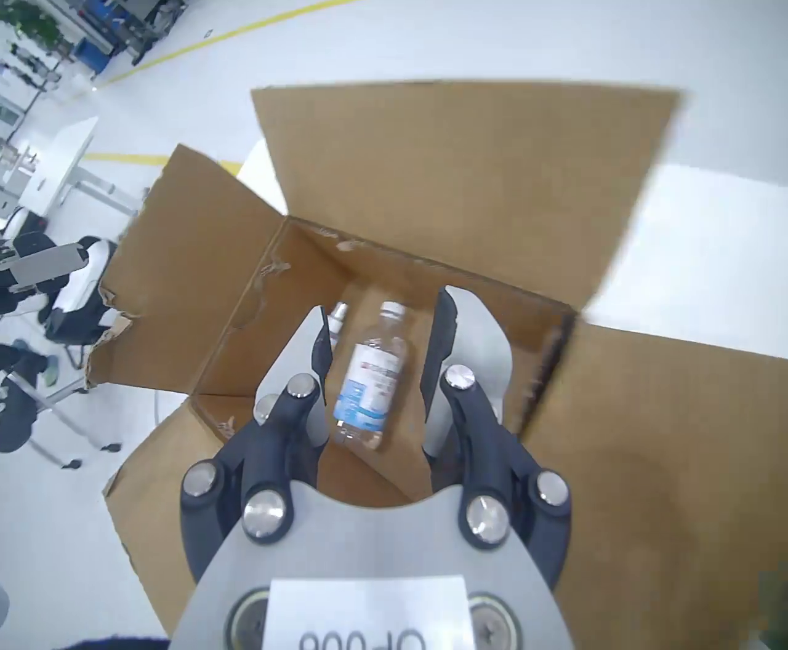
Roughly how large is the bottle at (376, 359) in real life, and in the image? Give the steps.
Actual size ≈ 17.8 cm
Opposite edges: (353, 439), (393, 302)
Size in pixels = sqrt((393 - 353)^2 + (439 - 302)^2) = 143 px
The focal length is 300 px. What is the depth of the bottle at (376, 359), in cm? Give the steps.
Distance = focal length * actual size / size in pixels = 300 * 17.8 / 143 = 37.3 cm
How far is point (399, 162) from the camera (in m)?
0.200
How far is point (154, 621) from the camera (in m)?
1.177
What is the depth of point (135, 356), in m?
0.273
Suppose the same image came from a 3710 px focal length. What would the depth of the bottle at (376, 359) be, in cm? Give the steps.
Distance = focal length * actual size / size in pixels = 3710 * 17.8 / 143 = 461.8 cm
